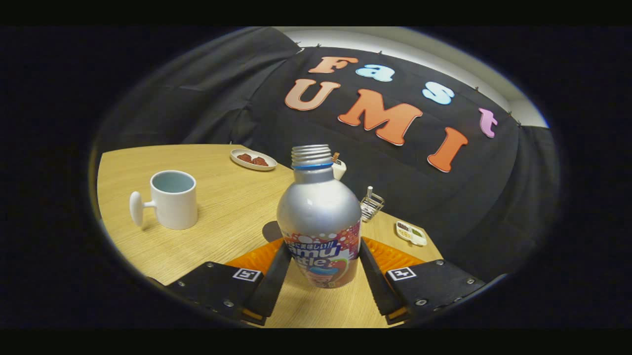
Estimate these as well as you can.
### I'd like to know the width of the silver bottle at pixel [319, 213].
About 6.2 cm.

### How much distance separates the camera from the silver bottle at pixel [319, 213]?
About 10.2 cm.

